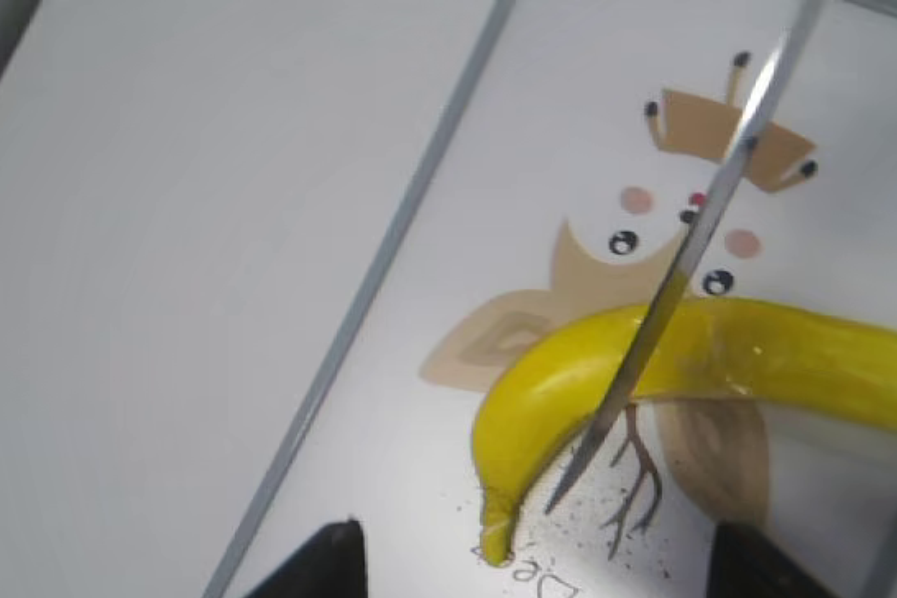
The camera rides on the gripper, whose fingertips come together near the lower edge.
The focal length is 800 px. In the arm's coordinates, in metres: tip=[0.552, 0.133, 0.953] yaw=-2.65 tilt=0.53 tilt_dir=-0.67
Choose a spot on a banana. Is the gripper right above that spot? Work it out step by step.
Banana: at (725, 349)
Going straight down, the gripper lands at: (639, 520)
Gap right in the picture ≈ 0.031 m
Gap up in the picture ≈ 0.058 m
Picture right, in the arm's axes = (cos(yaw), sin(yaw)) = (cos(-2.65), sin(-2.65)) = (-0.882, -0.472)
Picture up, in the arm's axes = (-sin(yaw), cos(yaw)) = (0.472, -0.882)
Move = gap right * picture right + gap up * picture up = 0.031 * (-0.882, -0.472) + 0.058 * (0.472, -0.882) = (0.000, -0.066) m
New position = tip + move = (0.552, 0.133) + (0.000, -0.066) = (0.552, 0.067) m
Distance to move = sqrt(0.000^2 + (-0.066)^2) = 0.066 m
Lined up (within 0.02 m)? 0.066 >= 0.02, so no
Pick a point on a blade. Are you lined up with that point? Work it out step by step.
Blade: at (769, 86)
Going straight down, the gripper lands at: (639, 520)
Gap right in the picture ≈ 0.050 m
Gap up in the picture ≈ 0.161 m
Picture right, in the arm's axes = (cos(yaw), sin(yaw)) = (cos(-2.65), sin(-2.65)) = (-0.882, -0.472)
Picture up, in the arm's axes = (-sin(yaw), cos(yaw)) = (0.472, -0.882)
Move = gap right * picture right + gap up * picture up = 0.050 * (-0.882, -0.472) + 0.161 * (0.472, -0.882) = (0.032, -0.166) m
New position = tip + move = (0.552, 0.133) + (0.032, -0.166) = (0.584, -0.033) m
Distance to move = sqrt(0.032^2 + (-0.166)^2) = 0.169 m
Lined up (within 0.02 m)? 0.169 >= 0.02, so no
